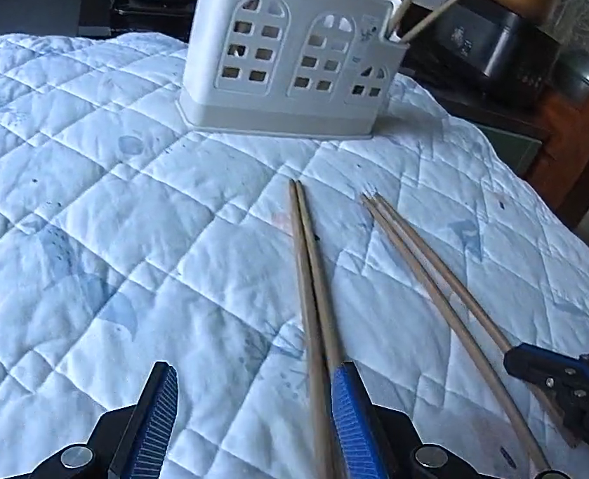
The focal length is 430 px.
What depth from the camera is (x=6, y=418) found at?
0.434 ft

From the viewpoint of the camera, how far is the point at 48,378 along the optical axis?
15.3cm

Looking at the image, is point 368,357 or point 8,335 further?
point 368,357

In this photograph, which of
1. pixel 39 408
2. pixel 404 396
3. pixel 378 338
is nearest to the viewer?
pixel 39 408

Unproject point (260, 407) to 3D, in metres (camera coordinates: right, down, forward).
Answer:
(-0.014, 0.072, 0.177)

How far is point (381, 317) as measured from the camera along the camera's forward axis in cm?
24.2

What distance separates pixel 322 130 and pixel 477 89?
766mm

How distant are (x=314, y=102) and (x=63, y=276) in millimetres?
258

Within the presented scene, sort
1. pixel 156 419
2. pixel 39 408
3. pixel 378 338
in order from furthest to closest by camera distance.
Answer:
pixel 378 338 → pixel 39 408 → pixel 156 419

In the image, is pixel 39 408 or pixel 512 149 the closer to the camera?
pixel 39 408

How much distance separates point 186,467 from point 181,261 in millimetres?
113

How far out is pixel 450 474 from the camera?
0.071 m

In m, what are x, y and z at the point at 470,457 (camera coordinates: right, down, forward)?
(0.091, 0.107, 0.185)

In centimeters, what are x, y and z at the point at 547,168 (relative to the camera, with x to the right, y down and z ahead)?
(71.1, -20.6, 105.8)

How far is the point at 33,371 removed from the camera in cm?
15.3

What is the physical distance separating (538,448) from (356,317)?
5.24 inches

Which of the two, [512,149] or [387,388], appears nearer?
[387,388]

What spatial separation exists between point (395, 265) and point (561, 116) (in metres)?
1.044

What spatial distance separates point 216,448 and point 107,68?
1.283 feet

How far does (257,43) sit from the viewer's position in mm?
308

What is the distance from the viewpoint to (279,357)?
0.200 metres

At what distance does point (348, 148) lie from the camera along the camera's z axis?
40.1 cm

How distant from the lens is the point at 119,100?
1.136 ft
